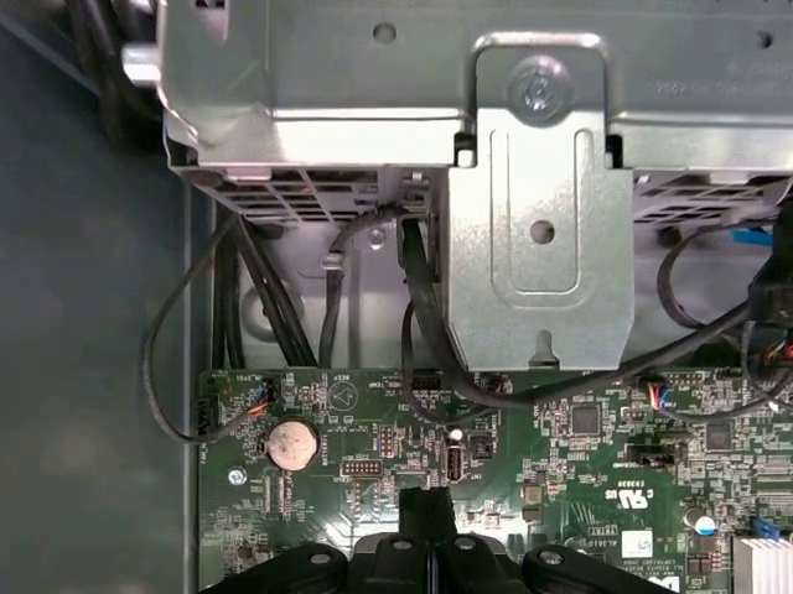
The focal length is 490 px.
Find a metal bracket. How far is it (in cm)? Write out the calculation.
Position in the image: (538, 259)
Edge pixels: (537, 34), (537, 354)
Size in pixels = 354 - 34 = 320 px
Real size ~ 8.5 cm
Depth = focal length * real size / size in pixels = 490 * 8.5 / 320 = 13.0 cm
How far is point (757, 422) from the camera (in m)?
0.21
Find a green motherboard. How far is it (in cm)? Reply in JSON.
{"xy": [590, 473], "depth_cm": 21.0}
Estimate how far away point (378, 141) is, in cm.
12.9
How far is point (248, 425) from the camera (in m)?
0.21
